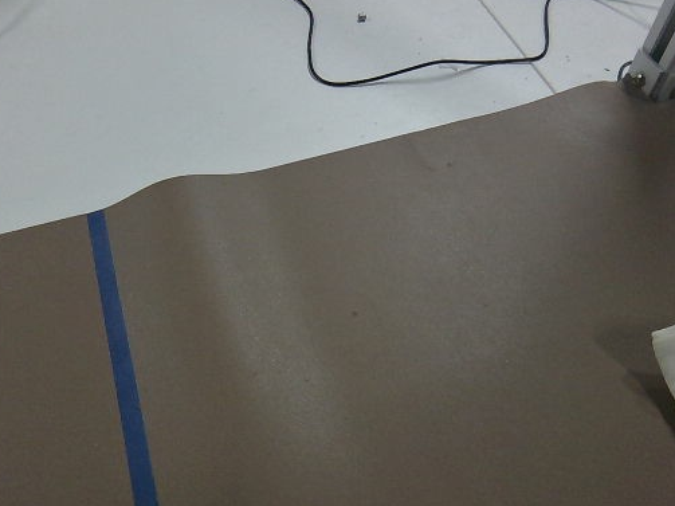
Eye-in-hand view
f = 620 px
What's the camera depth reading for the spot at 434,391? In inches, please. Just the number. 12.0
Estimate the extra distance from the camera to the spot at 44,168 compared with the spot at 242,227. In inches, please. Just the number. 6.7
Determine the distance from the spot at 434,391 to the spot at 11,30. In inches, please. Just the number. 23.1
